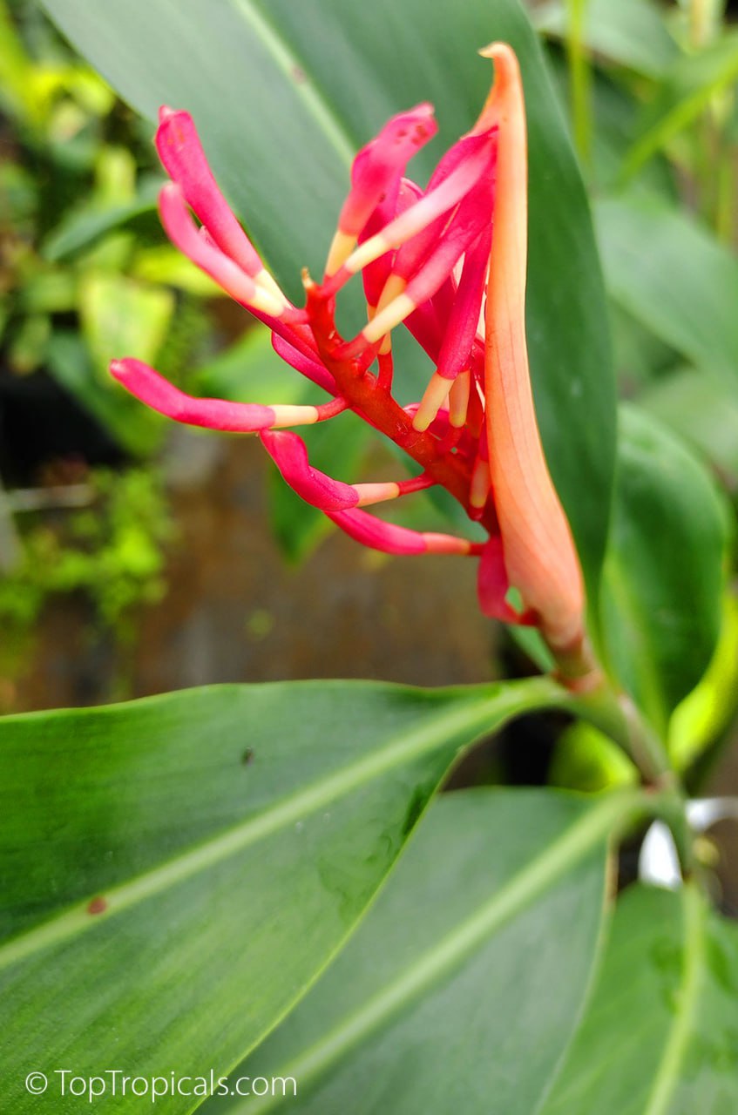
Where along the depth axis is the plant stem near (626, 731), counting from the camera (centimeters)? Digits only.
17.6
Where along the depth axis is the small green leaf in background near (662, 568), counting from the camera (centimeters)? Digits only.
20.4
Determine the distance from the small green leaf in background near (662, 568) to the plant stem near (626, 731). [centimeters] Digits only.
4.0
